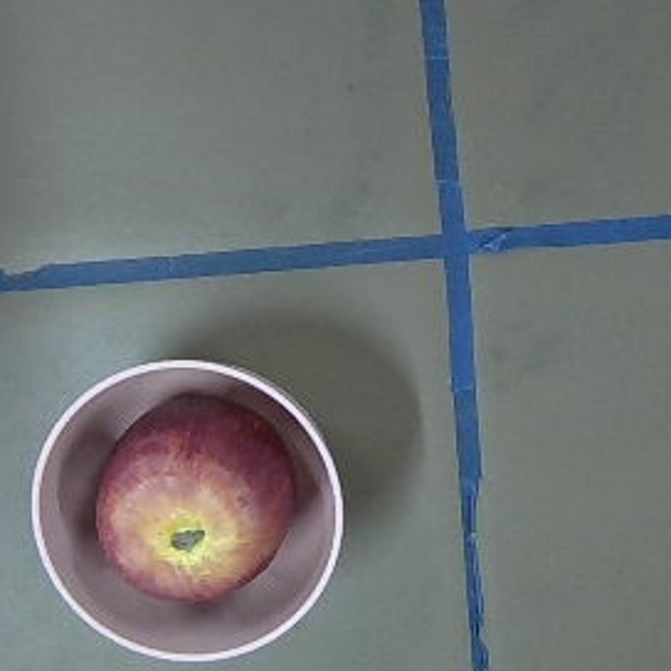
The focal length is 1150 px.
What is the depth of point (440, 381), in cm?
48.0
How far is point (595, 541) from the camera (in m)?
0.49
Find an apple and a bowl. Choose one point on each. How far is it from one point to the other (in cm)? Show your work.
Apple: pixel (196, 504), depth ≈ 42.8 cm
Bowl: pixel (181, 632), depth ≈ 46.1 cm
Difference in the image plane ≈ 5.8 cm
Depth difference = 46.1 − 42.8 = 3.3 cm
Total distance = √(difference in the image plane² + depth difference²) = √(5.8² + 3.3²) = 6.7 cm
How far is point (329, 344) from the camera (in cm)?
48.0
